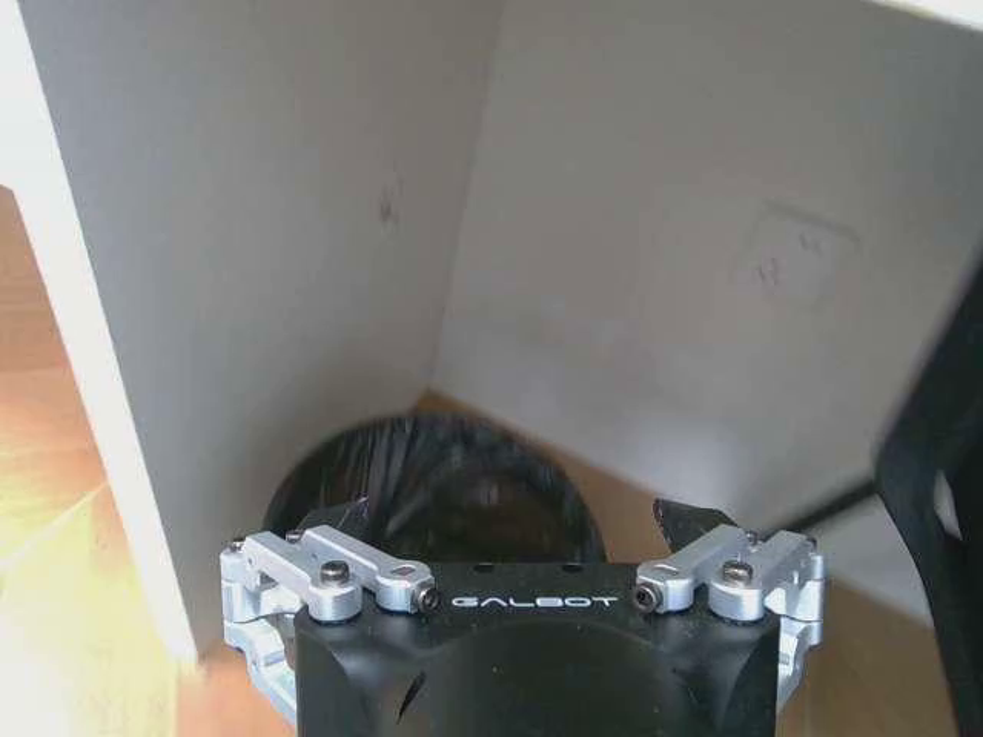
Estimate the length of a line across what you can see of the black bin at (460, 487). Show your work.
Physical span ~ 22.4 cm
Edge pixels: (286, 477), (579, 495)
Span in the image = sqrt((579 - 286)**2 + (495 - 477)**2) = 294 px
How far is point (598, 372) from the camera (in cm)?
79.6
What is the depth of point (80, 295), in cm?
30.6
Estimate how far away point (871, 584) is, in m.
0.812
